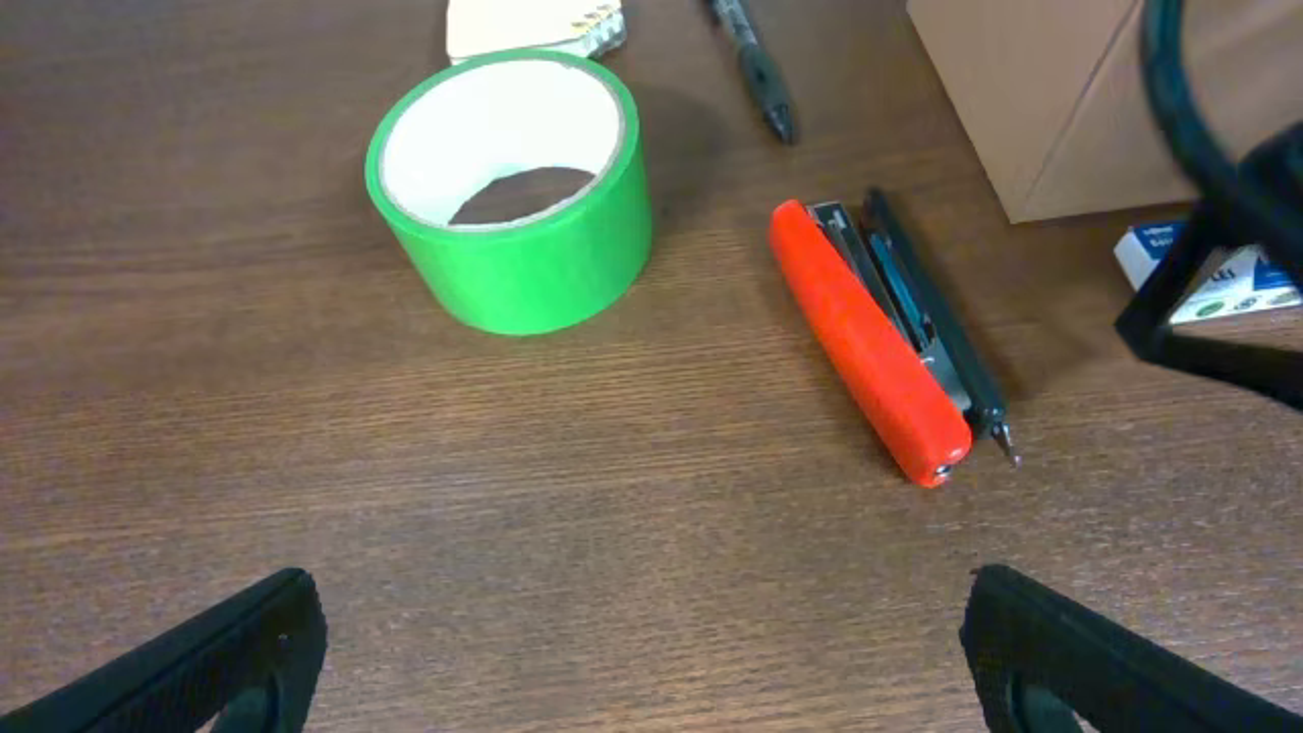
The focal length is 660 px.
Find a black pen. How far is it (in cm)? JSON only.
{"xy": [766, 88], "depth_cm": 27.6}
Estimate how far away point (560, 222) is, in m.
0.191
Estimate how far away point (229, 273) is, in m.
0.260
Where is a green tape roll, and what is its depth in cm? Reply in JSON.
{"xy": [522, 110], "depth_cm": 24.6}
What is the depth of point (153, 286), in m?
0.260
